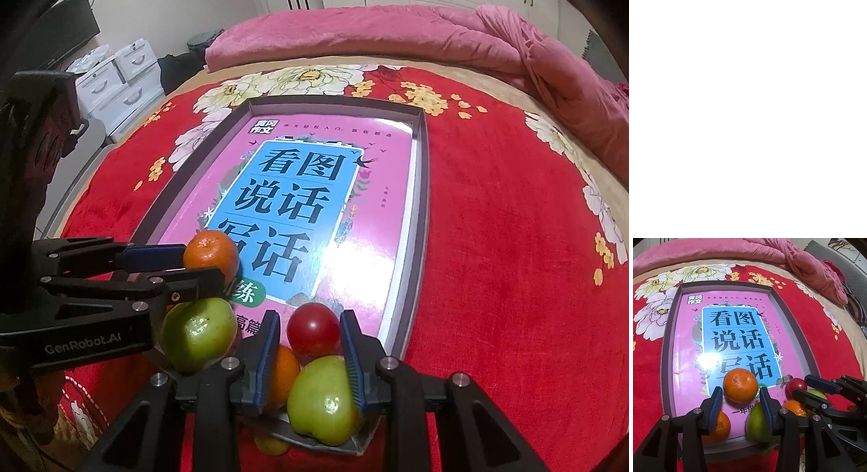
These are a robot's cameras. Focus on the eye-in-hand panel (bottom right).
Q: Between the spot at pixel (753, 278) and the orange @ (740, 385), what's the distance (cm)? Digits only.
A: 33.1
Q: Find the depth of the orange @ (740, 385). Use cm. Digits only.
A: 11.6
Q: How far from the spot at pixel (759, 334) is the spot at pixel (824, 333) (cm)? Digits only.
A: 22.3
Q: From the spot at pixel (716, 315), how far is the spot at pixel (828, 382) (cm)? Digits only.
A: 21.7
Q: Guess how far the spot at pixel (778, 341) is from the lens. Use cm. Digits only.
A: 20.5
